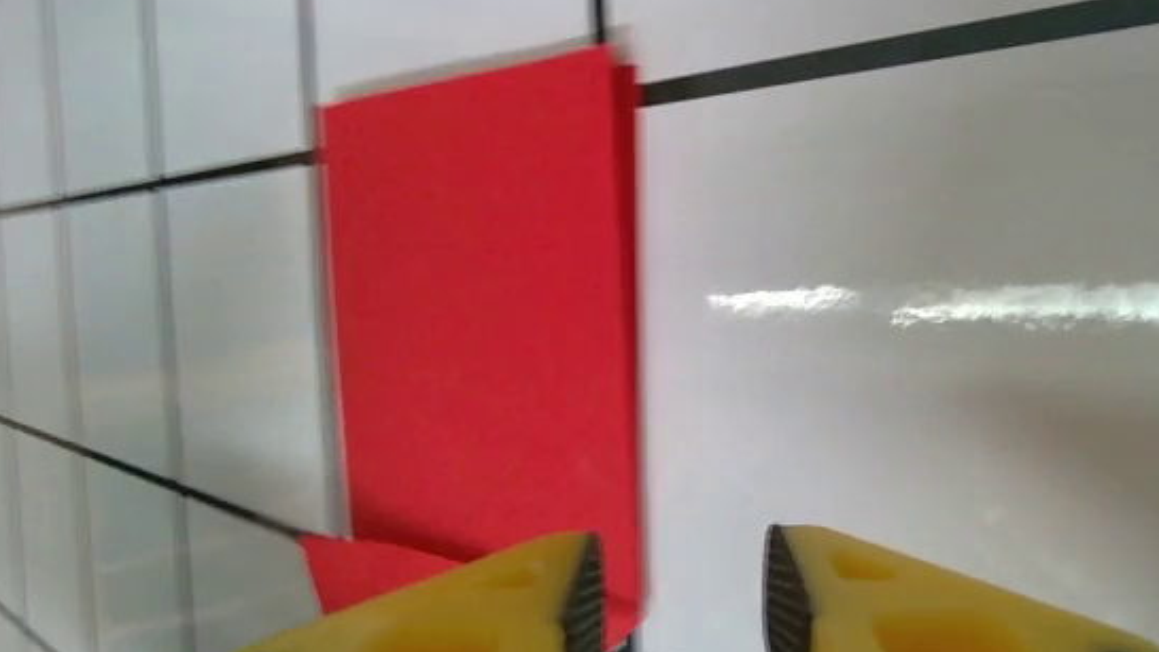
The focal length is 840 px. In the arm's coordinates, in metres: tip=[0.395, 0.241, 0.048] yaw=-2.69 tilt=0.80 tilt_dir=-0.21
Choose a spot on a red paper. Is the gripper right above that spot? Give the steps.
Red paper: pixel (482, 190)
Going straight down, the gripper lands at: (844, 498)
Offset right in the image: about -0.077 m
Offset up in the image: about 0.050 m
Image right, in the arm's axes = (cos(yaw), sin(yaw)) = (cos(-2.69), sin(-2.69)) = (-0.900, -0.436)
Image up, in the arm's axes = (-sin(yaw), cos(yaw)) = (0.436, -0.900)
Move = offset right * image right + offset up * image up = -0.077 * (-0.900, -0.436) + 0.050 * (0.436, -0.900) = (0.091, -0.011) m
New position = tip + move = (0.395, 0.241) + (0.091, -0.011) = (0.486, 0.230) m
Length of the move = sqrt(0.091^2 + (-0.011)^2) = 0.092 m
Lined up (within 0.02 m)? 0.092 >= 0.02, so no
